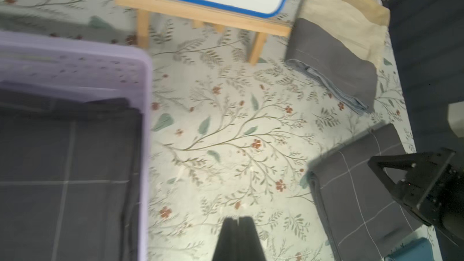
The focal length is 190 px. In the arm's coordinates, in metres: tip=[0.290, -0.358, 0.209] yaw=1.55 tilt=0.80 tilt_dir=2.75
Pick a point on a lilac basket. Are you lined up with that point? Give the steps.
Lilac basket: at (145, 124)
Going straight down, the gripper lands at: (186, 191)
Gap right in the image ≈ -0.054 m
Gap up in the image ≈ 0.069 m
Image right, in the arm's axes = (cos(yaw), sin(yaw)) = (cos(1.55), sin(1.55)) = (0.021, 1.000)
Image up, in the arm's axes = (-sin(yaw), cos(yaw)) = (-1.000, 0.021)
Move = gap right × image right + gap up × image up = -0.054 × (0.021, 1.000) + 0.069 × (-1.000, 0.021) = (-0.070, -0.053) m
New position = tip + move = (0.290, -0.358) + (-0.070, -0.053) = (0.220, -0.411) m
Length of the move = √((-0.070)² + (-0.053)²) = 0.088 m
Lined up (within 0.02 m)? 0.088 ≥ 0.02, so no
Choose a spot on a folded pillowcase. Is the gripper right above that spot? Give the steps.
Folded pillowcase: at (42, 184)
Going straight down, the gripper lands at: (186, 191)
Gap right in the image ≈ -0.154 m
Gap up in the image ≈ 0.013 m
Image right, in the arm's axes = (cos(yaw), sin(yaw)) = (cos(1.55), sin(1.55)) = (0.021, 1.000)
Image up, in the arm's axes = (-sin(yaw), cos(yaw)) = (-1.000, 0.021)
Move = gap right × image right + gap up × image up = -0.154 × (0.021, 1.000) + 0.013 × (-1.000, 0.021) = (-0.016, -0.154) m
New position = tip + move = (0.290, -0.358) + (-0.016, -0.154) = (0.274, -0.512) m
Length of the move = √((-0.016)² + (-0.154)²) = 0.155 m
Lined up (within 0.02 m)? 0.155 ≥ 0.02, so no
